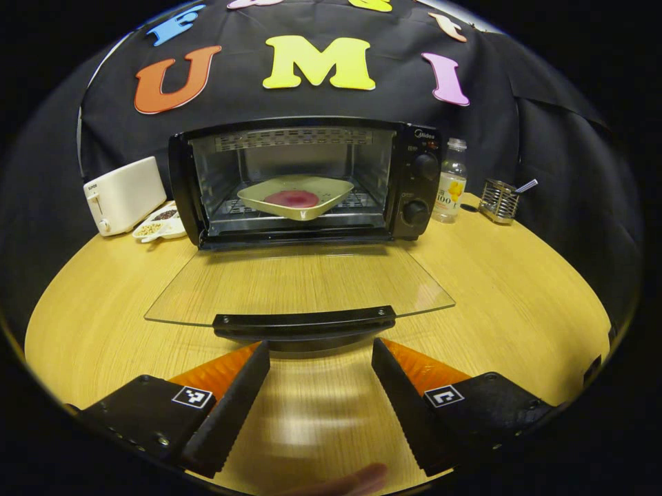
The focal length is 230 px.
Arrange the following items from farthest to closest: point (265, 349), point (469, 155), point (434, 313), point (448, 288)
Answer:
point (469, 155), point (448, 288), point (434, 313), point (265, 349)

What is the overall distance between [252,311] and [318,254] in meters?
0.124

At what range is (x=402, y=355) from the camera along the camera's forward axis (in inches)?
4.43

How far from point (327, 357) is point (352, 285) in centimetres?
9.7

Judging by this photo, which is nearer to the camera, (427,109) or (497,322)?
(497,322)

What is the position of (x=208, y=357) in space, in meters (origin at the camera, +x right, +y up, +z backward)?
(-0.104, -0.106, -0.146)

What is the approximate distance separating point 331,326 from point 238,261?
0.181m

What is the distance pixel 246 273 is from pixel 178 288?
0.092 meters

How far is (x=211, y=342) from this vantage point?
0.160 m

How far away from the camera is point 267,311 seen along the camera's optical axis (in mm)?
200

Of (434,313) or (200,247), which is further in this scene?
(200,247)

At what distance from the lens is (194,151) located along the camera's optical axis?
19.9cm

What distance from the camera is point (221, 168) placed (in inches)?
11.82

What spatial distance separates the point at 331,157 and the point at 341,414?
503 millimetres

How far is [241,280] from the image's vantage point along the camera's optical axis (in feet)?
0.783

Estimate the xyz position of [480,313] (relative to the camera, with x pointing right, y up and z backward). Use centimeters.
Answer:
(16.5, -7.9, -19.1)

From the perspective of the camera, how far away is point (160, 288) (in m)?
0.212

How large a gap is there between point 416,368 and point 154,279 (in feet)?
1.035

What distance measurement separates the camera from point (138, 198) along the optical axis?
0.344 metres

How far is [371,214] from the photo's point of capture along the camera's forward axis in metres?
0.279

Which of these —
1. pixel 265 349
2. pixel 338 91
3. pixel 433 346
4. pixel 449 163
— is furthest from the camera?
pixel 338 91

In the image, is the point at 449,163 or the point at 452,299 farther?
the point at 449,163

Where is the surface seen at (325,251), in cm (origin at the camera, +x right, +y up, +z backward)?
(-0.8, -0.6, -29.3)
